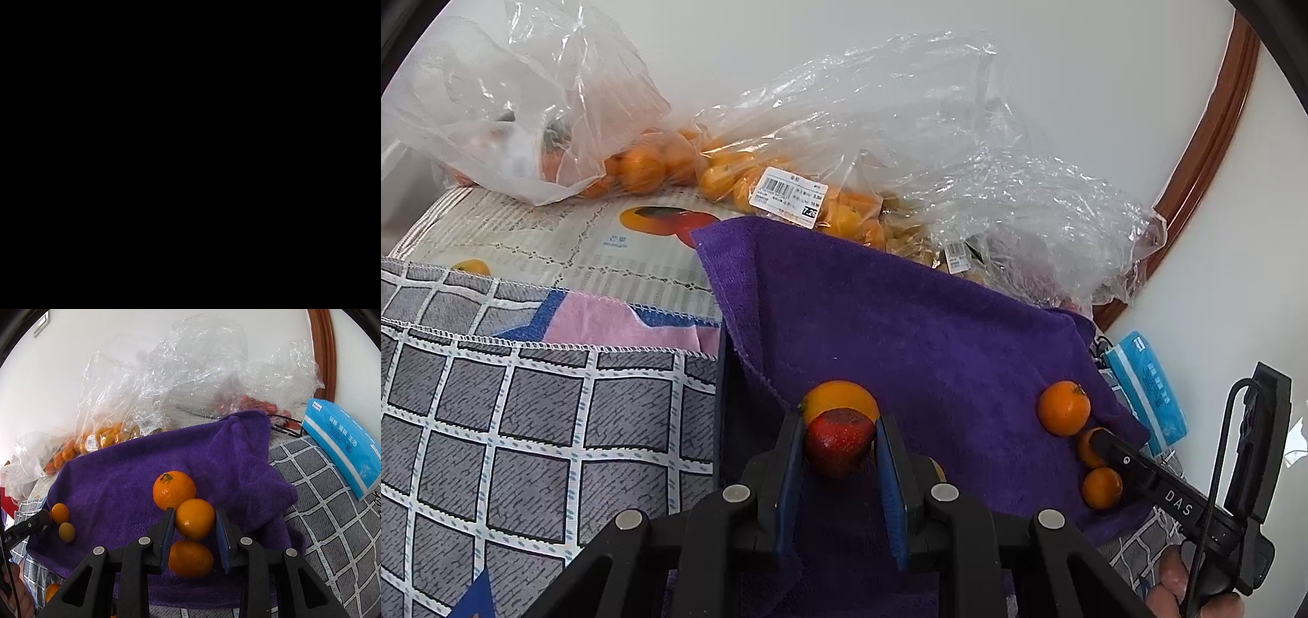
In camera coordinates, the orange at column 194, row 518 has a depth of 9.3 cm.
The scene depth at the point at column 282, row 468 is 16.6 cm.
From the viewpoint, the point at column 249, row 349 is farther than the point at column 178, row 548 by approximately 17.5 cm.
